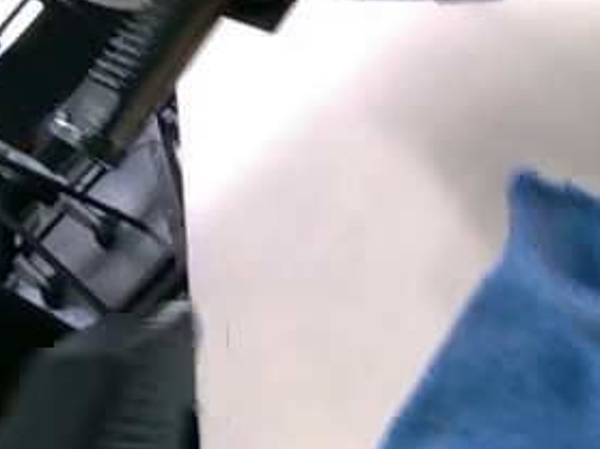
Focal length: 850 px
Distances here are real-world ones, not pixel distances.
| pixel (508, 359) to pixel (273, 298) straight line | 13.8 centimetres |
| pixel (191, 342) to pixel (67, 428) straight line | 3.6 centimetres |
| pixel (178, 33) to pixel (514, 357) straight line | 9.1 centimetres |
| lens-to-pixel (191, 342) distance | 10.6 centimetres |
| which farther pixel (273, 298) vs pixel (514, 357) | Pixel (273, 298) |
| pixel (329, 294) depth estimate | 26.6 centimetres |
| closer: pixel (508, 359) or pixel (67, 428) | Pixel (67, 428) |
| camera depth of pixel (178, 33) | 16.9 centimetres |
